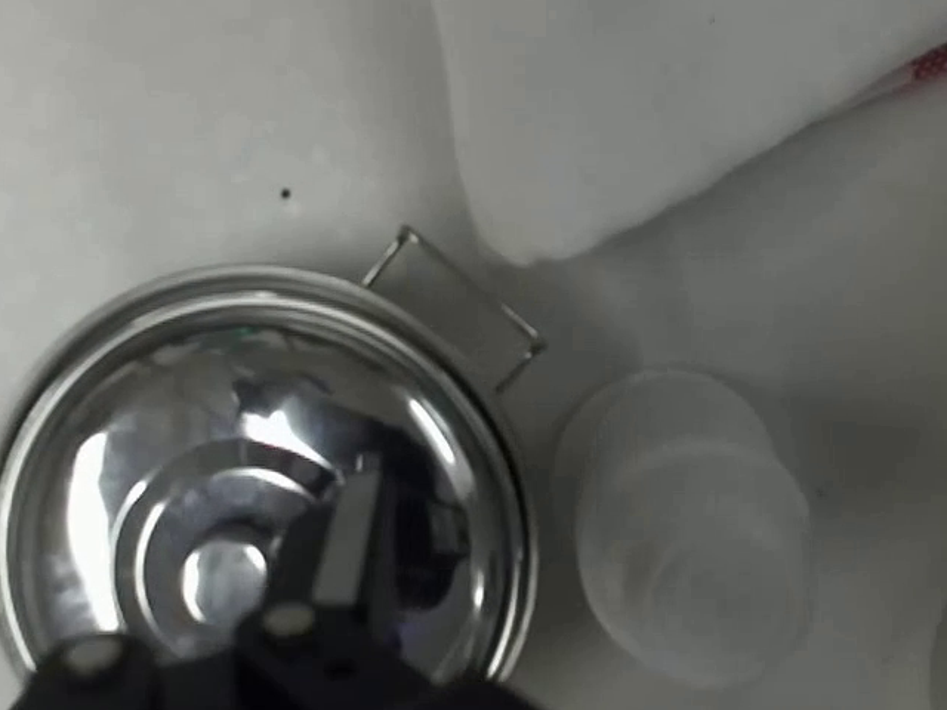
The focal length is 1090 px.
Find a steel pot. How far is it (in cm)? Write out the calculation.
Position in the image: (244, 376)
Edges: (2, 443), (519, 456)
Size in the image = sqrt((519 - 2)^2 + (456 - 443)^2) = 517 px
Actual size ≈ 9.2 cm
Depth = focal length * actual size / size in the image = 1090 * 9.2 / 517 = 19.4 cm
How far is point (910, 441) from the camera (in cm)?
22.3
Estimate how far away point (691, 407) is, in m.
0.194
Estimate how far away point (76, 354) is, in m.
0.191
